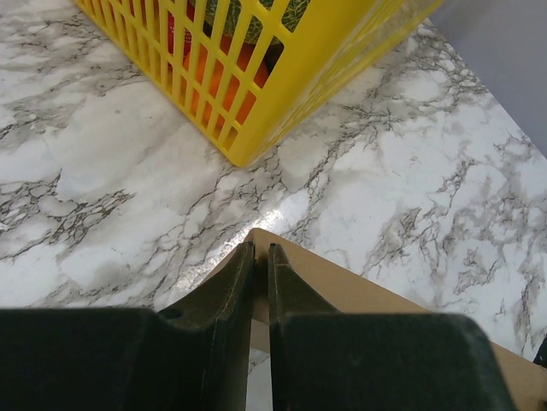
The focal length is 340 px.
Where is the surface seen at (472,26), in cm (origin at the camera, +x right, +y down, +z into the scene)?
(33.0, -30.6, 55.6)

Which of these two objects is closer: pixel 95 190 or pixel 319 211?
pixel 95 190

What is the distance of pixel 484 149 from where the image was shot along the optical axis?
18.77 inches

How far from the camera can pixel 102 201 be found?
0.879 ft

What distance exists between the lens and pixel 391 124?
0.42 meters

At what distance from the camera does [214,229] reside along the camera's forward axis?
0.962ft

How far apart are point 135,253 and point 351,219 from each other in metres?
0.21

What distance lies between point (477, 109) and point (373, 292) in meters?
0.47

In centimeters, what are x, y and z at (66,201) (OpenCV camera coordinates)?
(-16.3, -0.6, 25.9)

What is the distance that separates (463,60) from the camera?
586 millimetres

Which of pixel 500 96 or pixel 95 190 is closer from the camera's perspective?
pixel 95 190

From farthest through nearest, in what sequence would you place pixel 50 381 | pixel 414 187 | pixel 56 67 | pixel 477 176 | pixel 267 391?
1. pixel 477 176
2. pixel 414 187
3. pixel 56 67
4. pixel 267 391
5. pixel 50 381

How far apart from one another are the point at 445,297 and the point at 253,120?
280 mm

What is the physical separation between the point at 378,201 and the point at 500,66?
0.39m

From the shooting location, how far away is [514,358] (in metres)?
0.19

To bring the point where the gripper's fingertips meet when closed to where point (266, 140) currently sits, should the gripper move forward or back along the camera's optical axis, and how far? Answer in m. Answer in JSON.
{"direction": "forward", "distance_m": 0.117}

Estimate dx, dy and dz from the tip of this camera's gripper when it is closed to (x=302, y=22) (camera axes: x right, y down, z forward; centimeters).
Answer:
(1.9, -10.6, 0.6)

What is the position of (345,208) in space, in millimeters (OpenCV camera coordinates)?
(73, -1, 352)

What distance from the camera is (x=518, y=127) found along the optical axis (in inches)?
20.87

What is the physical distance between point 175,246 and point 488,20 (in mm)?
601

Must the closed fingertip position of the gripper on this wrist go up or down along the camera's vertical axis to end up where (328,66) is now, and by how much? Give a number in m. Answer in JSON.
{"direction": "up", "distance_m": 0.096}

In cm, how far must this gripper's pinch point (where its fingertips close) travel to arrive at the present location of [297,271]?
2.1

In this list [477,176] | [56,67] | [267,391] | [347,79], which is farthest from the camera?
[477,176]

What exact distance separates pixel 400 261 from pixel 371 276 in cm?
4.3

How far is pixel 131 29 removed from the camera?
0.27m

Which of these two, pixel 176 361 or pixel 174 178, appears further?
pixel 174 178

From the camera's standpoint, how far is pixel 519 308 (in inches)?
15.31
